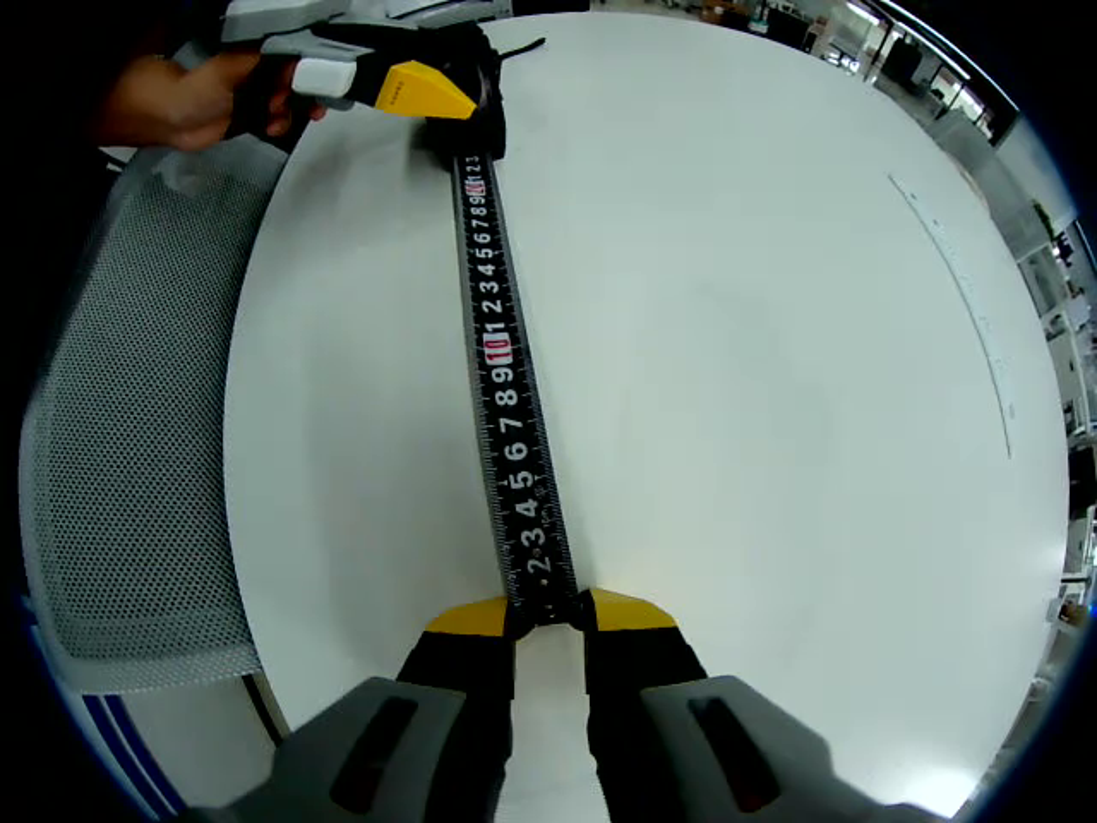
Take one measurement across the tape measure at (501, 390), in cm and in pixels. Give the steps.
Actual span ~ 2.3 cm
Edge pixels: (473, 396), (535, 384)
Span in pixels = sqrt((535 - 473)**2 + (396 - 384)**2) = 63 px
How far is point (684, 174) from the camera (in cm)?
16.5
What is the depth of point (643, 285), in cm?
14.9
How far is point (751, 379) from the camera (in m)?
0.139
